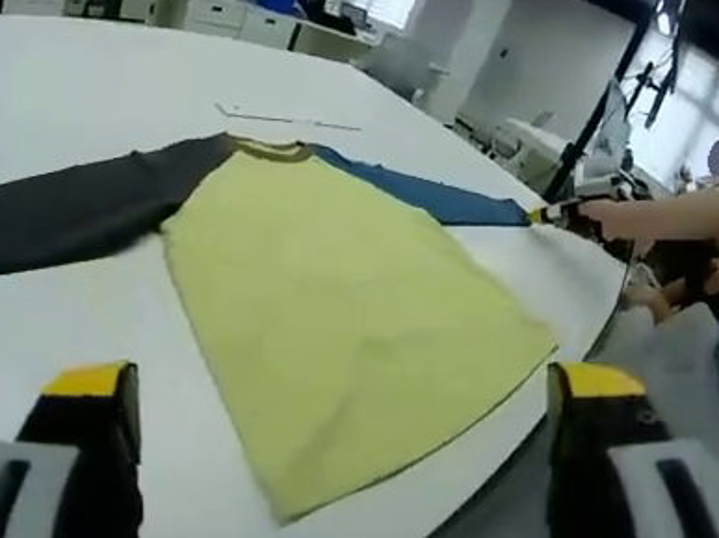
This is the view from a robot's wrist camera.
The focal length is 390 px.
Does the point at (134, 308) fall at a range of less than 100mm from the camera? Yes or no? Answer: no
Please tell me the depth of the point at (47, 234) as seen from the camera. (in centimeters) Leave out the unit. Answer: 24.1
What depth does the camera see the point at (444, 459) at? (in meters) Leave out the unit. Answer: 0.258
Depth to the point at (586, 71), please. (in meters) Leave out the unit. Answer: 3.781
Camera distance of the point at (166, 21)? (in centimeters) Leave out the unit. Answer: 204.3
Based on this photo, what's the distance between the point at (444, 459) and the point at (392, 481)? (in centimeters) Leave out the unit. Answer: 4.8
